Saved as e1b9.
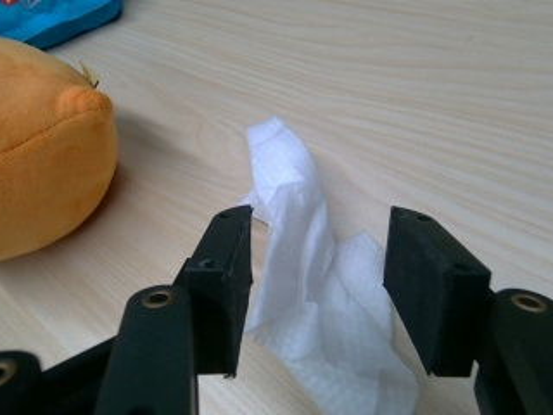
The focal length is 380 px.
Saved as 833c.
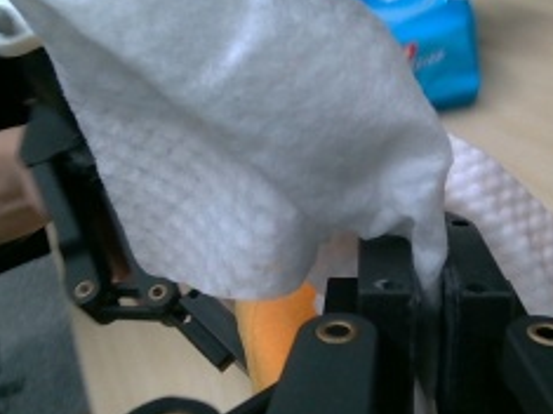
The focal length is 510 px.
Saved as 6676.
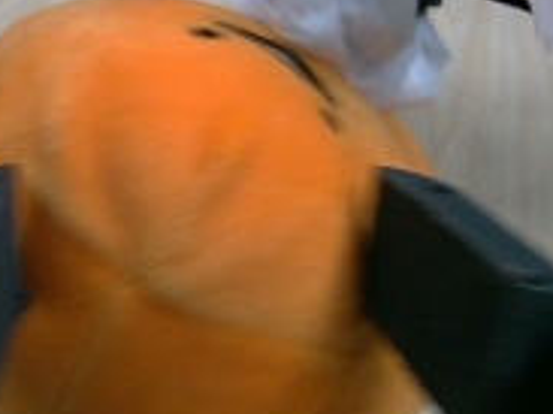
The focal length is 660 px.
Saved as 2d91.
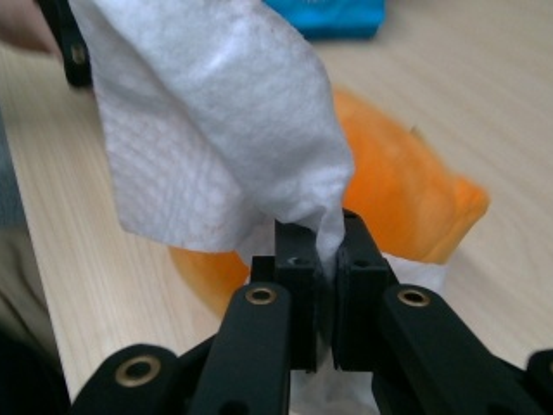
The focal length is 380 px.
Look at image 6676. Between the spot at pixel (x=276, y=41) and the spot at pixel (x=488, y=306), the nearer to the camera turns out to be the spot at pixel (x=488, y=306).
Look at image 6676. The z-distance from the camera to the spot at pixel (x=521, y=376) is 8 cm.
